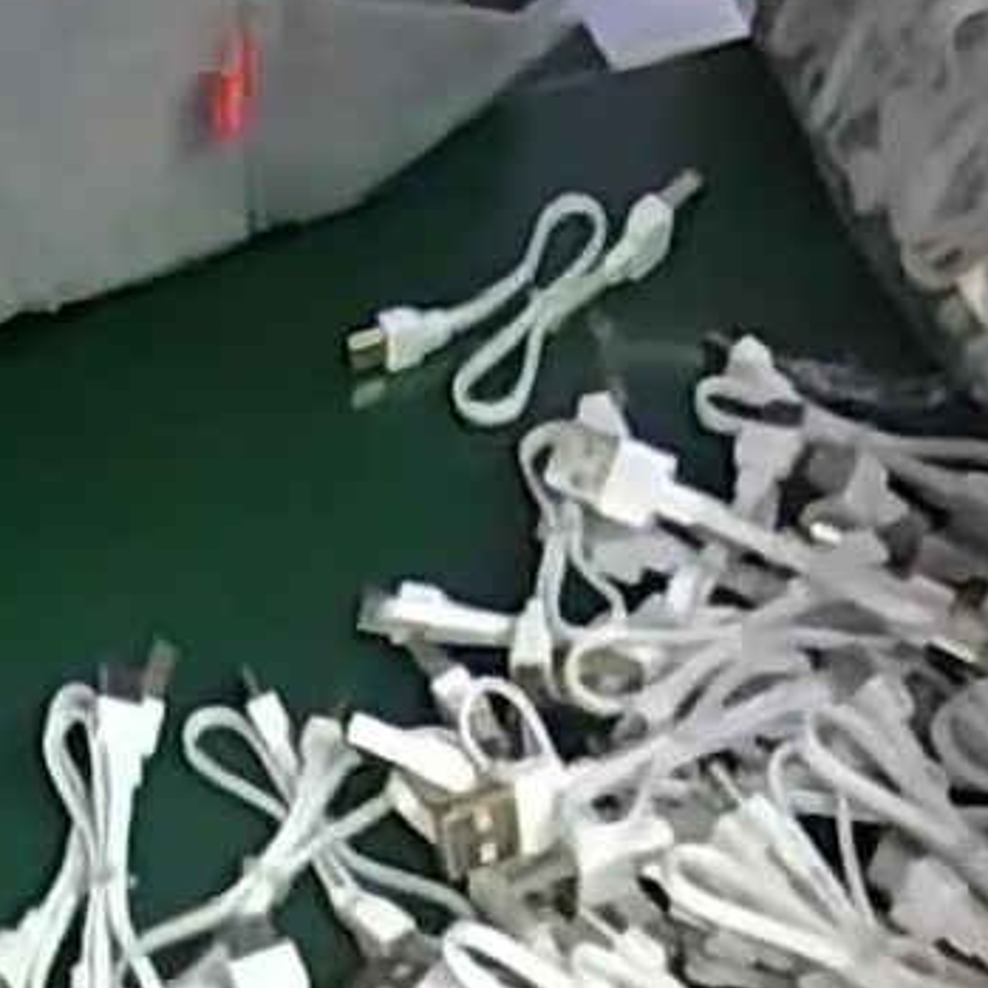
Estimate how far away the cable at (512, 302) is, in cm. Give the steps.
Opposite edges: (361, 396), (697, 173)
Physical span ~ 8.4 cm
Span in pixels = sqrt((697 - 361)**2 + (396 - 173)**2) = 403 px
Focal length ~ 1960 px
Depth = focal length * physical span / span in pixels = 1960 * 8.4 / 403 = 40.9 cm
